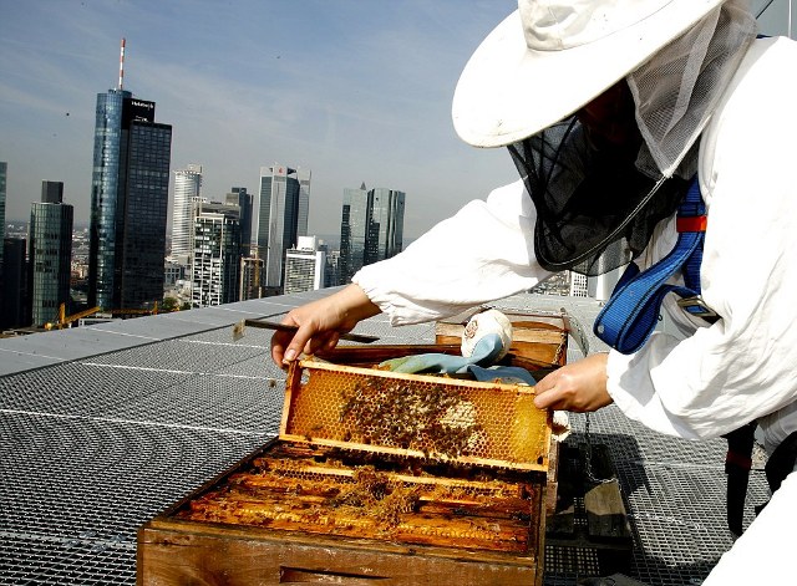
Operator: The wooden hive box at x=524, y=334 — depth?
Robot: The wooden hive box at x=524, y=334 sits about 3.03 metres away.
